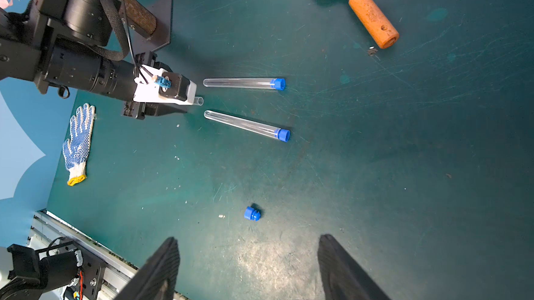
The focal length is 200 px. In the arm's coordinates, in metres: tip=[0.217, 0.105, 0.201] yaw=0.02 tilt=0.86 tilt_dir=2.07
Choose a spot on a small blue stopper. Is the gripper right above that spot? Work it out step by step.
Small blue stopper: pixel (252, 215)
Where the gripper would land: (315, 216)
Offset right in the picture ≈ -0.085 m
Offset up in the picture ≈ -0.001 m
Picture right, in the arm's axes = (cos(yaw), sin(yaw)) = (cos(0.02), sin(0.02)) = (1.000, 0.020)
Picture up, in the arm's axes = (-sin(yaw), cos(yaw)) = (-0.020, 1.000)
Move = offset right × picture right + offset up × picture up = -0.085 × (1.000, 0.020) + (-0.001) × (-0.020, 1.000) = (-0.085, -0.003) m
Goal = tip + move = (0.217, 0.105) + (-0.085, -0.003) = (0.132, 0.102) m
Distance to move = √((-0.085)² + (-0.003)²) = 0.085 m
Lined up (within 0.02 m)? 0.085 ≥ 0.02, so no
